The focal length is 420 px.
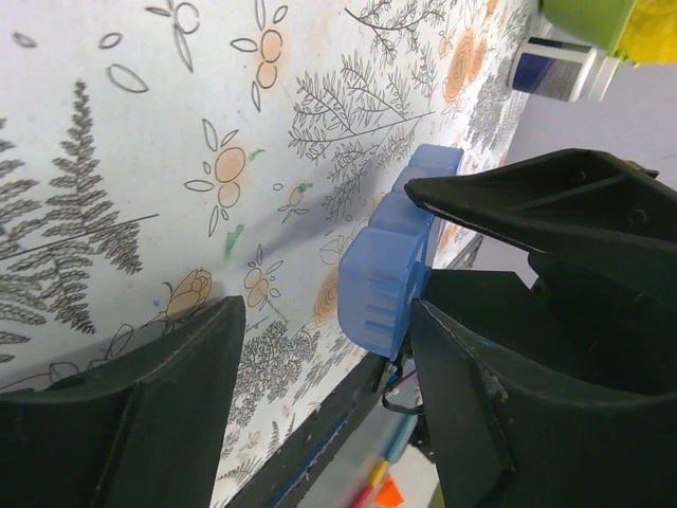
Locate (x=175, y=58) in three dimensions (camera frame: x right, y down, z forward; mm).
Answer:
(-36, -47, 96)

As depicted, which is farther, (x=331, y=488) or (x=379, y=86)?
(x=331, y=488)

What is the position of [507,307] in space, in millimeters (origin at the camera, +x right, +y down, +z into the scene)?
(78, 22, 183)

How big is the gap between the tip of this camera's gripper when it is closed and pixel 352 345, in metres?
0.175

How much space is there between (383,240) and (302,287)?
7.3cm

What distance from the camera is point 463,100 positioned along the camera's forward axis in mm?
314

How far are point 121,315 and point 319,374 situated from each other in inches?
7.17

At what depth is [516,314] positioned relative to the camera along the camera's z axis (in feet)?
0.592

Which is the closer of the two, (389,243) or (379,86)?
(389,243)

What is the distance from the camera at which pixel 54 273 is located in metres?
0.092

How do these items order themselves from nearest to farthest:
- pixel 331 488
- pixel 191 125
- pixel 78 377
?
pixel 78 377, pixel 191 125, pixel 331 488

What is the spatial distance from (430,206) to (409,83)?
0.097 meters

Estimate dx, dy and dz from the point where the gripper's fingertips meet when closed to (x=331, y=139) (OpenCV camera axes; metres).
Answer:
(0.002, -0.067, 0.022)

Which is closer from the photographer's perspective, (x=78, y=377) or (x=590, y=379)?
(x=78, y=377)

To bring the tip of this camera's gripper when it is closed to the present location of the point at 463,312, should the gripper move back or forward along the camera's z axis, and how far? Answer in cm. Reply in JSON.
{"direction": "forward", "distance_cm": 2.5}

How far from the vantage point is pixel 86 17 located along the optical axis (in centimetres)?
7.7

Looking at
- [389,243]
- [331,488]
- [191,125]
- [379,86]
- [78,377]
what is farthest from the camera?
[331,488]

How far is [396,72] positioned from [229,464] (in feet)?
0.692

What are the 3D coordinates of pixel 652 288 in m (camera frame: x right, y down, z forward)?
(0.099, 0.009, 0.126)

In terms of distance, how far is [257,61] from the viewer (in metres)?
0.119

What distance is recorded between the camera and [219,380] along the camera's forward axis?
0.385ft

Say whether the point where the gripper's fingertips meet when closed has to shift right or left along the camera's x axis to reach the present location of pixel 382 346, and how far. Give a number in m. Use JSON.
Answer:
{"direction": "right", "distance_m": 0.020}

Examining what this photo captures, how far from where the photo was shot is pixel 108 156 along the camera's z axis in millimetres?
92

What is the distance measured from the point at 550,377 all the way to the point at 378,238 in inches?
2.89

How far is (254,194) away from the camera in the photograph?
0.142 meters

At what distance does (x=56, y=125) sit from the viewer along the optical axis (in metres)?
0.080

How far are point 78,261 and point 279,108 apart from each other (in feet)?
0.250
